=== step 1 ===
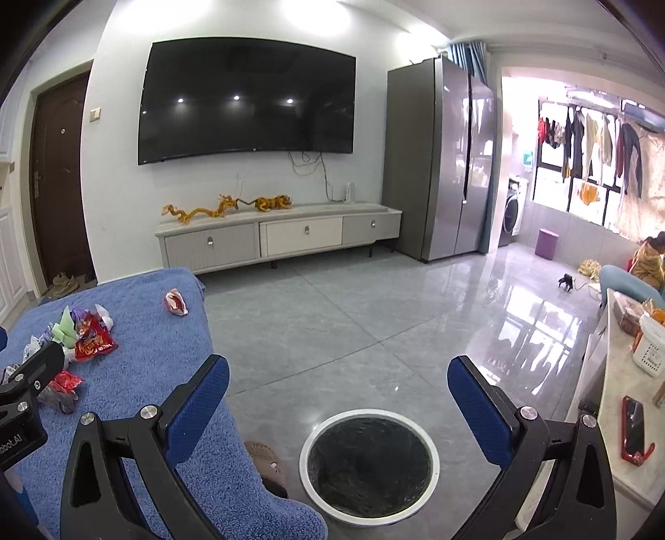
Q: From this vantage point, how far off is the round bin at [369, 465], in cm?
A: ~48.9 cm.
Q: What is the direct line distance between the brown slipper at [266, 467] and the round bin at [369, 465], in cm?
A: ~24.8 cm.
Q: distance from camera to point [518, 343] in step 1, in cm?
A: ~106.2 cm.
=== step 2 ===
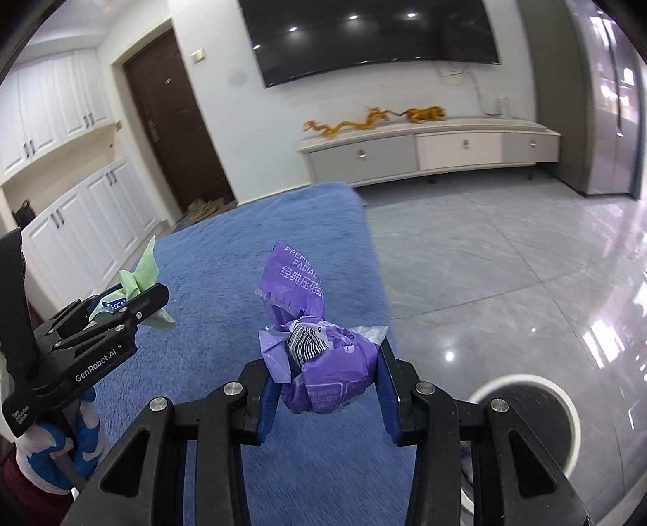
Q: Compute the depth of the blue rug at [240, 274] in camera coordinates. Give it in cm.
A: ~35.7 cm.
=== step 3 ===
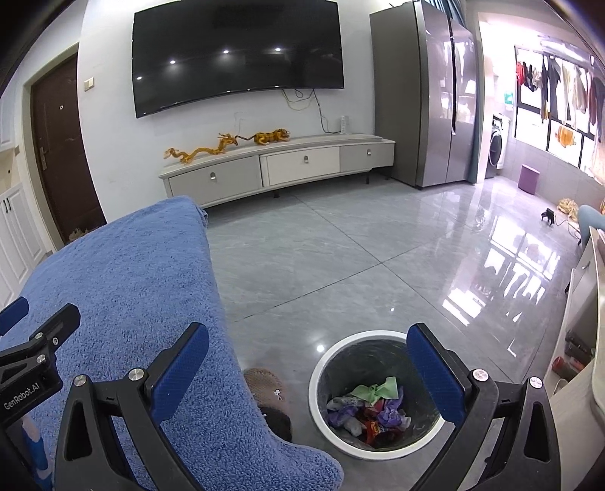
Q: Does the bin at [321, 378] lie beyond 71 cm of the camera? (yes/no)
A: No.
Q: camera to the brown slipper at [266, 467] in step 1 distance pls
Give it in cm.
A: ~48.4 cm.
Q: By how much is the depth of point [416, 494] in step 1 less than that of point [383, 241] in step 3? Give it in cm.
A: 83.9 cm.
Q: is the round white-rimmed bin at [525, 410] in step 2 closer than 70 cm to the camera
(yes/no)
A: Yes.
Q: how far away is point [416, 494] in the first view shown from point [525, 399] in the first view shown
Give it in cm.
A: ~73.9 cm.
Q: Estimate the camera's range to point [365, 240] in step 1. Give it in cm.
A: ~196.9 cm.
